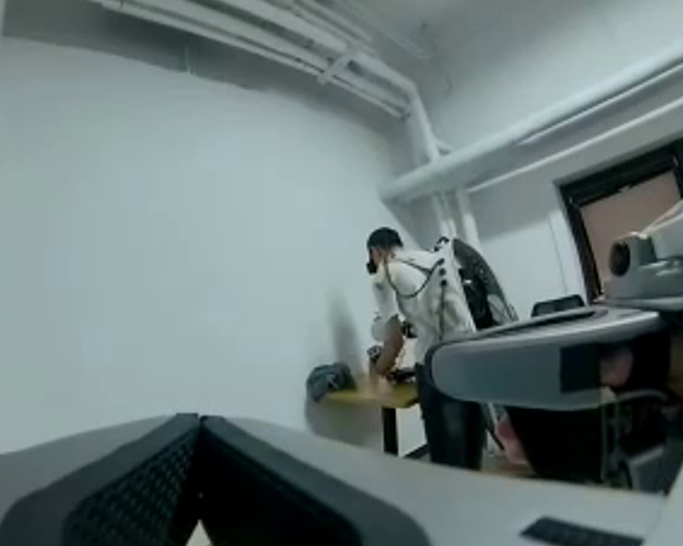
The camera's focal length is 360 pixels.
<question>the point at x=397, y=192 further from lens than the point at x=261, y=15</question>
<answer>yep</answer>
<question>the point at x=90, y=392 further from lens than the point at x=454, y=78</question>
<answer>nope</answer>
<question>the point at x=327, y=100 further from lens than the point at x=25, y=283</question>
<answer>yep</answer>
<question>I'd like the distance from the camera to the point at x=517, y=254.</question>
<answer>The camera is 9.7 ft from the point at x=517, y=254.</answer>
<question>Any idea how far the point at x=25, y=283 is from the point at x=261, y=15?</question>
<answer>I get 6.3 ft.</answer>
